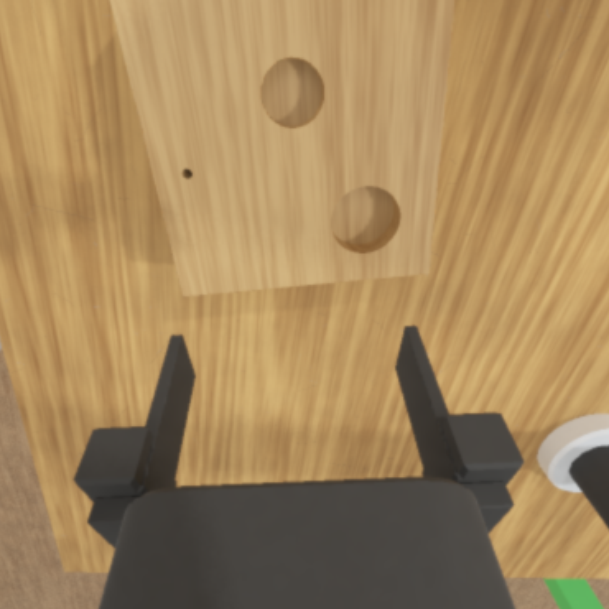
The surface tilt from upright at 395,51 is 90 degrees.
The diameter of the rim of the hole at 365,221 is 0.039m.
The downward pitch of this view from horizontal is 59 degrees.
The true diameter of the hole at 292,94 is 0.031m.
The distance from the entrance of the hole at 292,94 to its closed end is 0.012m.
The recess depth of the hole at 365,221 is 0.014m.
